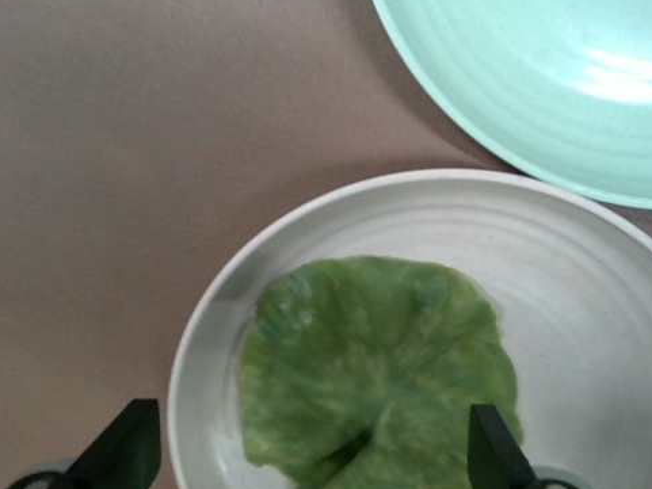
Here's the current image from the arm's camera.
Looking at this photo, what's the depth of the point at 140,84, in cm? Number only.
19.6
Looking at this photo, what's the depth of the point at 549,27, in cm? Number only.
16.0
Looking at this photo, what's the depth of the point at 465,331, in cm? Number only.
18.5
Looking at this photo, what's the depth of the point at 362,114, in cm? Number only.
18.6
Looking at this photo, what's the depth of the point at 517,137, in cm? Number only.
15.9
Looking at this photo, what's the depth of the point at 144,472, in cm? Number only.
14.3
